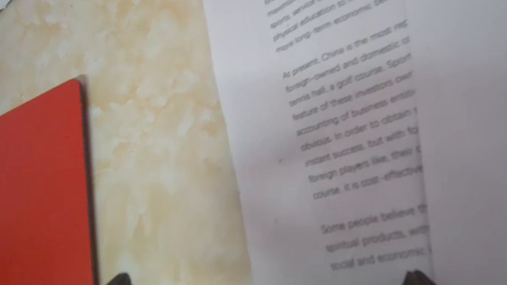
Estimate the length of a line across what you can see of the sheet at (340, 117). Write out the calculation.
True size: about 8.1 cm
Edges: (228, 133), (415, 107)
Apparent size = sqrt((415 - 228)^2 + (133 - 107)^2) = 189 px
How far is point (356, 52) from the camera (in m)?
0.121
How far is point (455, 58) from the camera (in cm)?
10.5
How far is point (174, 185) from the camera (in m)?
0.149
